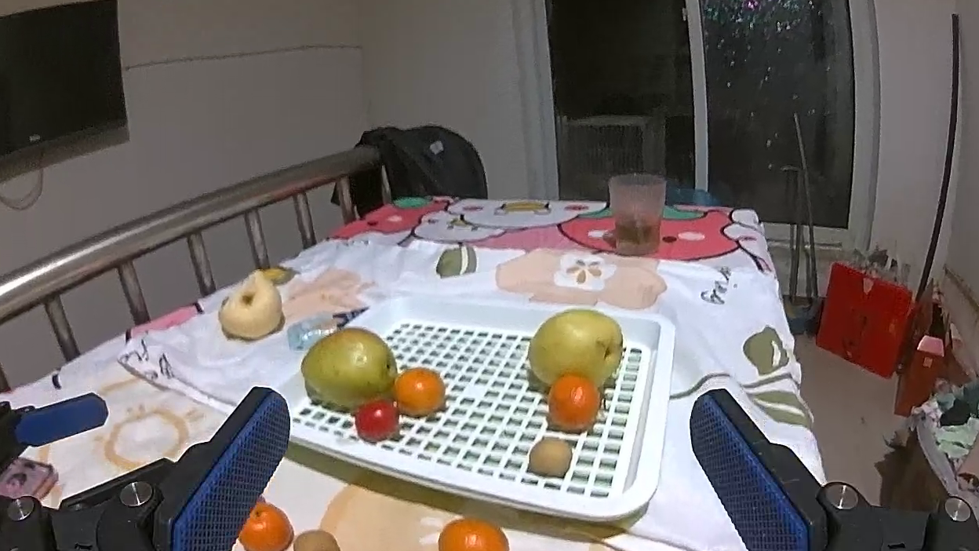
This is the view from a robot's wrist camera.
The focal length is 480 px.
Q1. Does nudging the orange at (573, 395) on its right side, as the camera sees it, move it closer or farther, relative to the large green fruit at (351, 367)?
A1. Closer.

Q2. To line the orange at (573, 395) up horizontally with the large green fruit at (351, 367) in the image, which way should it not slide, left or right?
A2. Right.

